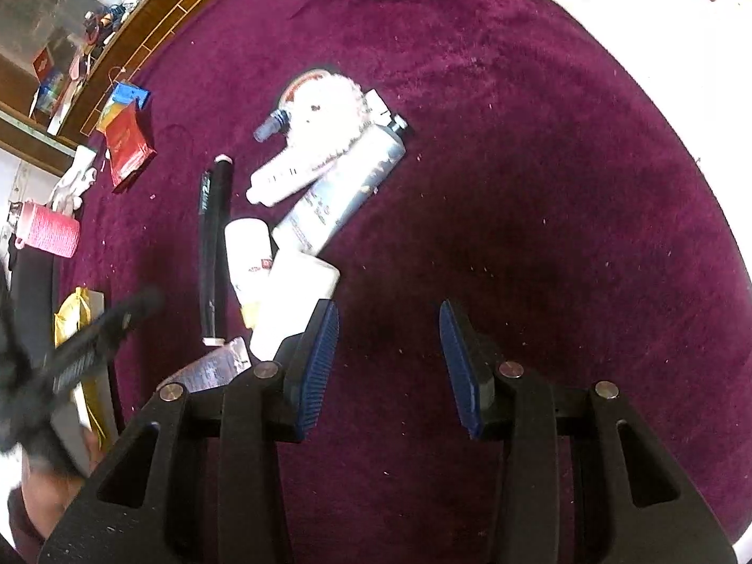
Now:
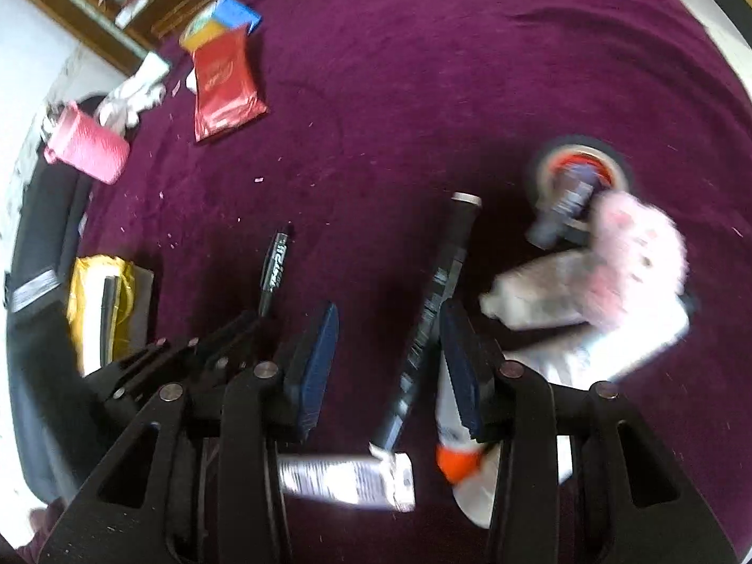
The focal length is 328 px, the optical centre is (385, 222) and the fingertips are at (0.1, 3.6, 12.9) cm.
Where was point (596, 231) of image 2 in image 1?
[287, 114]
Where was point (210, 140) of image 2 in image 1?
[124, 186]
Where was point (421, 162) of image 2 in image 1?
[229, 138]
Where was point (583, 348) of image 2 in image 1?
[315, 195]
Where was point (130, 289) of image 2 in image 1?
[87, 305]
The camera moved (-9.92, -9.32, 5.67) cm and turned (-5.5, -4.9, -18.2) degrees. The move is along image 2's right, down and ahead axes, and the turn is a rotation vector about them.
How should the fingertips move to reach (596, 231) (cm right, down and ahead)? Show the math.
In image 1: (287, 114)
Lens distortion: too large to triangulate
Depth ≈ 11.8 cm
Right of the camera ≈ 8.9 cm
Down from the camera ≈ 0.4 cm
From the fingertips = (right, down, depth) - fingertips = (8.9, 0.4, 11.8) - (0.1, 3.6, 12.9) = (8.8, -3.2, -1.1) cm
Would closing now pinch that exact spot? no
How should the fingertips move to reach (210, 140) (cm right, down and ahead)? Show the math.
In image 1: (124, 186)
Lens distortion: too large to triangulate
Depth ≈ 27.9 cm
Right of the camera ≈ -17.0 cm
Down from the camera ≈ -8.0 cm
From the fingertips = (right, down, depth) - fingertips = (-17.0, -8.0, 27.9) - (0.1, 3.6, 12.9) = (-17.1, -11.6, 15.0) cm
Would closing now pinch that exact spot? no
